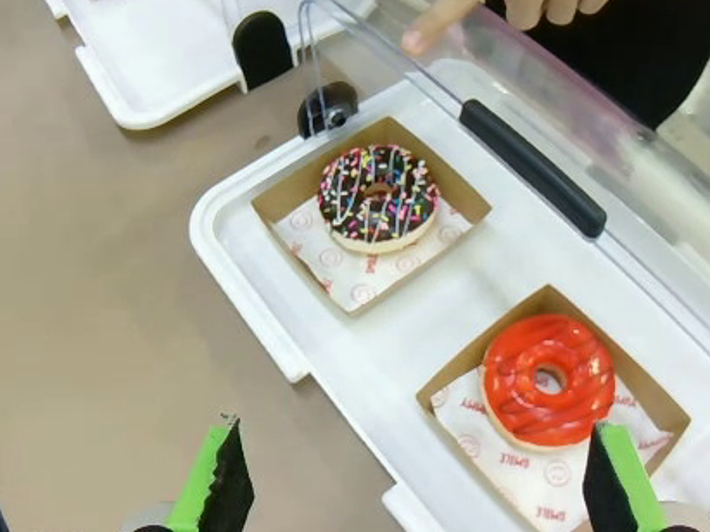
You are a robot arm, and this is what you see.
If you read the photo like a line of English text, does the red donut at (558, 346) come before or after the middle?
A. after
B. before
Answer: A.
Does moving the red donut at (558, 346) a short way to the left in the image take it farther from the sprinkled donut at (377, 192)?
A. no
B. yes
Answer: A.
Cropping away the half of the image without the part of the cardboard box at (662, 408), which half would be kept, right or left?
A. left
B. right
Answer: B.
